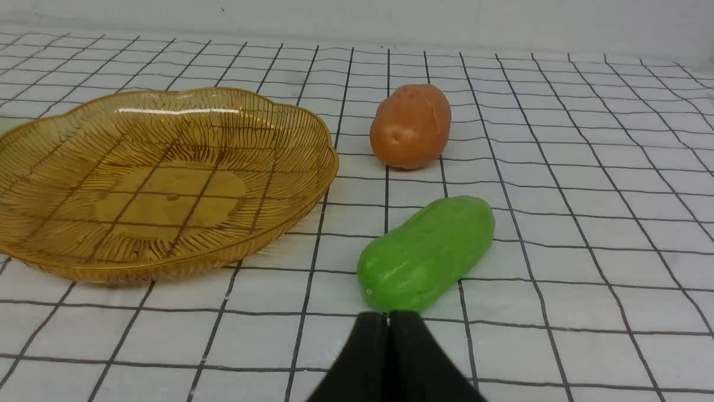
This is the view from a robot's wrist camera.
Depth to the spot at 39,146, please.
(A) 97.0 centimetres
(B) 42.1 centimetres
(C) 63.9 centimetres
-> (B)
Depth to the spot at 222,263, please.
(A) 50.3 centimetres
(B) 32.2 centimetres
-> (B)
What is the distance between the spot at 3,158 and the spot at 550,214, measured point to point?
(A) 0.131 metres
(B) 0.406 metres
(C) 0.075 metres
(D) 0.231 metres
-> (B)
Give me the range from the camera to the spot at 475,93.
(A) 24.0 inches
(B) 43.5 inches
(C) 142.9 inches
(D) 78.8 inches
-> (A)
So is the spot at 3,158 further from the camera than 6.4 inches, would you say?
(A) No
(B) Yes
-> (B)
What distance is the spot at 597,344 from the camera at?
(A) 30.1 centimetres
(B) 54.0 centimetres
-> (A)
